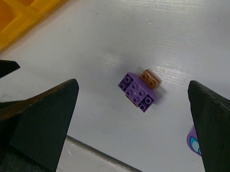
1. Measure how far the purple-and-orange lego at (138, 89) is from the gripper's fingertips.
The gap from the gripper tips to the purple-and-orange lego at (138, 89) is around 0.172 metres.
